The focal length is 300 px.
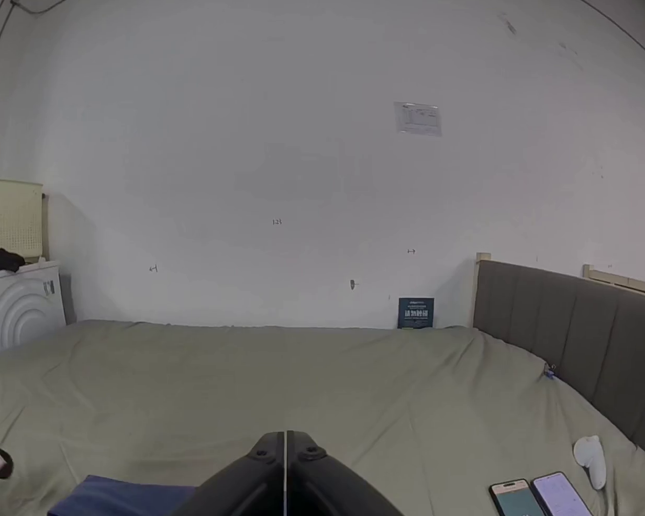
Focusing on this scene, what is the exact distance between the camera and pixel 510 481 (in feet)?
1.11

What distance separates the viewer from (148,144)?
1.31 metres

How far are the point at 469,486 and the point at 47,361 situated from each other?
124.5 cm

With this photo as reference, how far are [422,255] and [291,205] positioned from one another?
646 millimetres

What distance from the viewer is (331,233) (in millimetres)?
1351

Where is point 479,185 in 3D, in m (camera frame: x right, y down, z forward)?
(0.774, -0.379, 1.341)

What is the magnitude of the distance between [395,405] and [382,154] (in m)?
1.10

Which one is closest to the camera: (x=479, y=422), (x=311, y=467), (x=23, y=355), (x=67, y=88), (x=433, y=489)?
(x=311, y=467)

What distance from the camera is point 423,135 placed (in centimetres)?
133.5

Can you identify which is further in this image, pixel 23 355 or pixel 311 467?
pixel 23 355

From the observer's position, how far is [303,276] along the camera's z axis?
1.36 metres

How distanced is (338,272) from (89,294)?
4.651ft

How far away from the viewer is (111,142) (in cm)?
130.8

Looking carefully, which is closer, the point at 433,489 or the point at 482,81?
the point at 433,489

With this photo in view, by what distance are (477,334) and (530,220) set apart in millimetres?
741

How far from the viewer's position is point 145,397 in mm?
578

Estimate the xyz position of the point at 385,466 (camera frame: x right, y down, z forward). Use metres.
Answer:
(0.118, 0.344, 0.414)

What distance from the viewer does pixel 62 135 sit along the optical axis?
1.30 m

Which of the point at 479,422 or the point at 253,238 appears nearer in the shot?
the point at 479,422

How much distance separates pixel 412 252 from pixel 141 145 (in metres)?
1.47

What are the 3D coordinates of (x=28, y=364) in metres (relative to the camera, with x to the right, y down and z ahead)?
(-1.006, 0.320, 0.625)

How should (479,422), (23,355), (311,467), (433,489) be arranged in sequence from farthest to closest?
(23,355) → (479,422) → (433,489) → (311,467)

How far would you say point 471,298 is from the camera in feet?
4.47
